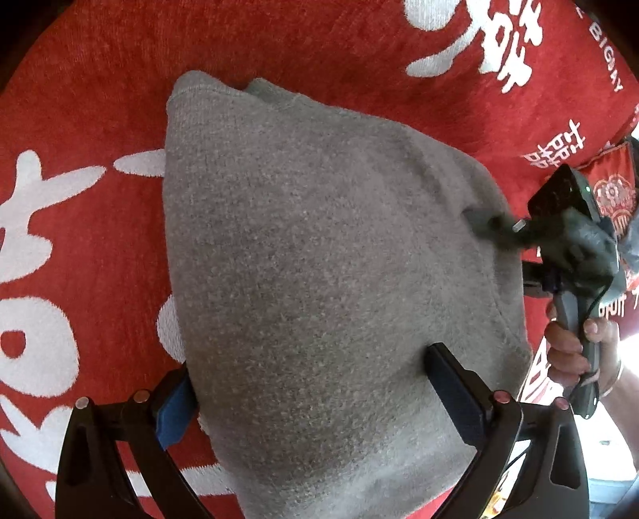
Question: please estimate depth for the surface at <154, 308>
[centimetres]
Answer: roughly 11.1 centimetres

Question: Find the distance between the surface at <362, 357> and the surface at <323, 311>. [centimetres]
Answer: roughly 2.5 centimetres

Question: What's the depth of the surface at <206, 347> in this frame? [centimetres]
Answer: roughly 8.0 centimetres

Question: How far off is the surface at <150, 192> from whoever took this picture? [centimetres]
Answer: roughly 11.8 centimetres

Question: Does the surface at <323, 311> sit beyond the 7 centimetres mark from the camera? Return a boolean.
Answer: true

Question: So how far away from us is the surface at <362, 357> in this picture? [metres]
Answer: roughly 0.093 metres

